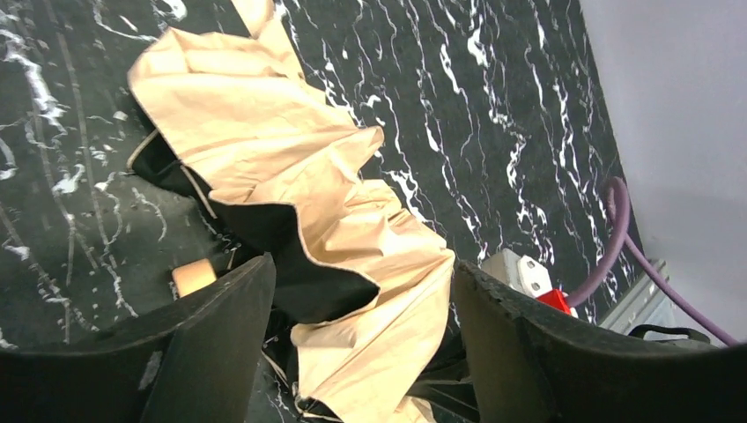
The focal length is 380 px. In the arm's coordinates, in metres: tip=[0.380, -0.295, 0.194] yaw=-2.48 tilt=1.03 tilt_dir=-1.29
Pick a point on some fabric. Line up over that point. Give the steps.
Fabric: at (270, 149)
Where the gripper would land: (303, 253)
Error right in the image ≈ 0.004 m
Error up in the image ≈ 0.069 m
Image right, in the arm's axes = (cos(yaw), sin(yaw)) = (cos(-2.48), sin(-2.48)) = (-0.789, -0.614)
Image up, in the arm's axes = (-sin(yaw), cos(yaw)) = (0.614, -0.789)
Move = error right × image right + error up × image up = 0.004 × (-0.789, -0.614) + 0.069 × (0.614, -0.789) = (0.039, -0.057) m
Goal = tip + move = (0.380, -0.295) + (0.039, -0.057) = (0.419, -0.352) m
Distance to move = √(0.039² + (-0.057)²) = 0.069 m
Lined up to begin with (within 0.02 m)? 0.069 ≥ 0.02, so no
